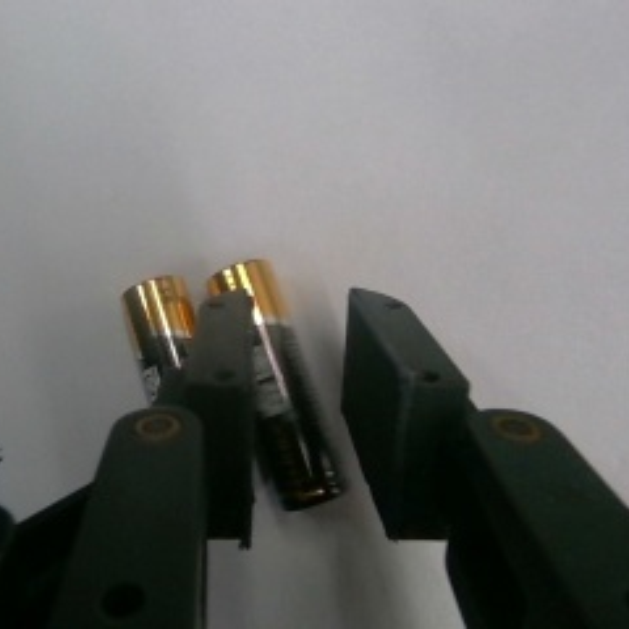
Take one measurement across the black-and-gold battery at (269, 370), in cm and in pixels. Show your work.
Real span ≈ 5.2 cm
Opposite edges: (236, 263), (312, 503)
Span in the image = √((312 - 236)² + (503 - 263)²) = 252 px
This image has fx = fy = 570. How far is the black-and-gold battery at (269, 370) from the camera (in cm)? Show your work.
Distance = focal length · real span / span in the image = 570 · 5.2 / 252 = 11.8 cm
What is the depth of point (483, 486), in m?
0.063
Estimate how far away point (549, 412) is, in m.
0.116
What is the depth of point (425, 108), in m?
0.132
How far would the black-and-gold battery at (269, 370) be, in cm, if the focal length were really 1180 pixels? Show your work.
Distance = focal length · real span / span in the image = 1180 · 5.2 / 252 = 24.3 cm
